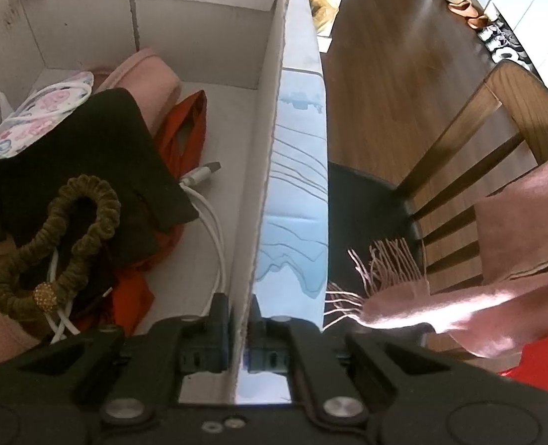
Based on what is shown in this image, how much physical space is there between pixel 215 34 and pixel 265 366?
0.778ft

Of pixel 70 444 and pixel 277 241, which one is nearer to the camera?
pixel 70 444

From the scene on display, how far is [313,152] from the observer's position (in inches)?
10.58

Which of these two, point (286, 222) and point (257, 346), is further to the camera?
point (286, 222)

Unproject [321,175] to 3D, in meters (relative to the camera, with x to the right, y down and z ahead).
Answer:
(0.034, -0.033, 0.261)

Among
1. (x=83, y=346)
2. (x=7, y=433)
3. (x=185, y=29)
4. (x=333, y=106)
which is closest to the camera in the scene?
(x=7, y=433)

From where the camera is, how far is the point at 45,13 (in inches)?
8.52

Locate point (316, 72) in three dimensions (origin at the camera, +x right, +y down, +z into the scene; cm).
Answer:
(3.8, -13.1, 30.4)

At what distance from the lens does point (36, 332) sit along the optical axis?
0.158 meters

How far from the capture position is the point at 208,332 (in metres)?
0.099

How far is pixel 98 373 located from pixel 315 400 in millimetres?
47

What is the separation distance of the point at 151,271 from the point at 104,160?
72 mm

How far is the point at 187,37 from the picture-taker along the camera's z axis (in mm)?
250

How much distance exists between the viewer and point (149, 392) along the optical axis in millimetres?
63

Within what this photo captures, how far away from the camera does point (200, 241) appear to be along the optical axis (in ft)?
0.738

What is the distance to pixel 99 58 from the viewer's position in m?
0.261

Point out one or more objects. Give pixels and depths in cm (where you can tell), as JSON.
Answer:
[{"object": "wooden chair", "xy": [492, 134]}, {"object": "dark glove", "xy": [84, 153], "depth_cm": 18.0}, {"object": "olive scrunchie", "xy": [64, 243]}, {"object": "white cable", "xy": [208, 218]}]

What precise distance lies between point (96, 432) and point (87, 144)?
16.9 centimetres
